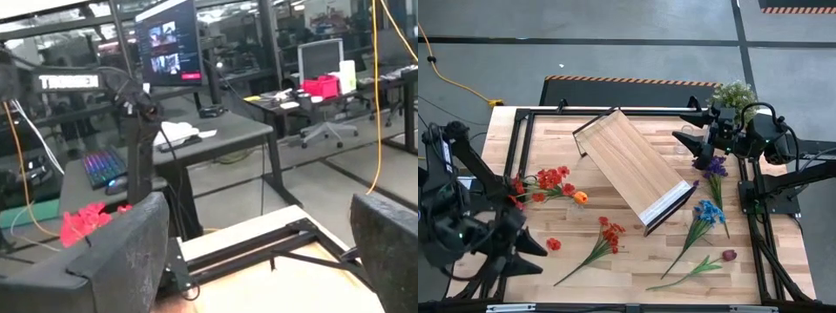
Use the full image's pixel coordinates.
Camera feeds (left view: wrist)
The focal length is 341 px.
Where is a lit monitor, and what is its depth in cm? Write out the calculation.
Pixel: (166, 39)
Edges: (163, 1), (173, 85)
Span in the image = sqrt((173 - 163)**2 + (85 - 1)**2) = 85 px
Physical span ~ 31.0 cm
Distance = focal length * physical span / span in the image = 341 * 31.0 / 85 = 124.4 cm
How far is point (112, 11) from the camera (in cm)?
329.6
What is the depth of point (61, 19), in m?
3.245
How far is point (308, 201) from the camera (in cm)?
267.9
